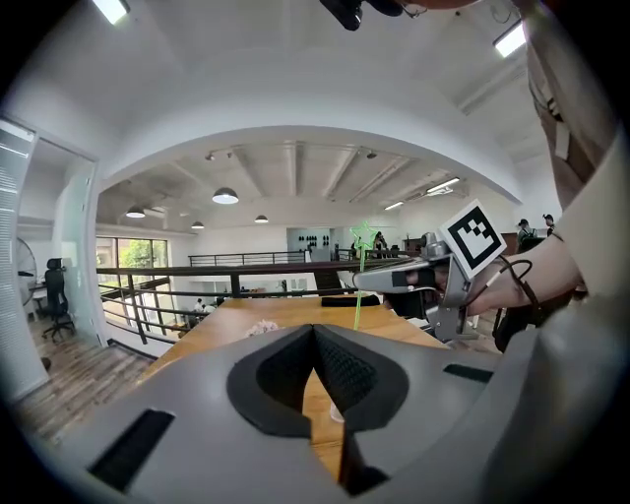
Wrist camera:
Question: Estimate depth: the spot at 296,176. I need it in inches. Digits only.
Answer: 192.4

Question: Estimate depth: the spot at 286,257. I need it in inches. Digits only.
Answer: 282.7

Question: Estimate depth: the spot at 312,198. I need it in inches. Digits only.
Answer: 269.9

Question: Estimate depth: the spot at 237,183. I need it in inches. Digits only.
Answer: 177.8

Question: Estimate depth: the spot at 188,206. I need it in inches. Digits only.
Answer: 196.3

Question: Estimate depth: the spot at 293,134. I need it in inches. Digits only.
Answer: 44.6

